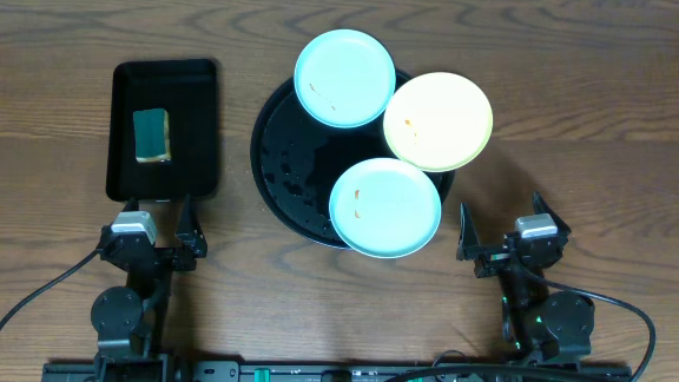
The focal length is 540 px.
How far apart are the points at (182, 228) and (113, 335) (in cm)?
16.5
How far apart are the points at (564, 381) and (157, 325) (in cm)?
48.9
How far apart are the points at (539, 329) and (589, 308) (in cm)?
5.9
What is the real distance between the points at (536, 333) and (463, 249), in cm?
13.2
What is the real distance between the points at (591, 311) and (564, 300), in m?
0.03
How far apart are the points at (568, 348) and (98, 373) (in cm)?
53.3
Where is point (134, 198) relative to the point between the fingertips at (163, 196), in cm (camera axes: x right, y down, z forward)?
-4.0, 0.3, 0.1
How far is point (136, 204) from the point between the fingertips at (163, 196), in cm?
4.1
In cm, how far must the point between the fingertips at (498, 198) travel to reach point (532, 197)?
4.8
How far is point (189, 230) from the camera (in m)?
0.69
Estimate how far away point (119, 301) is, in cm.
59.4
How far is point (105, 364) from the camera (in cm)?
64.1
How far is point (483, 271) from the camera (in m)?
0.72
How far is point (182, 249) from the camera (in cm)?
68.6
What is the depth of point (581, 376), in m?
0.63
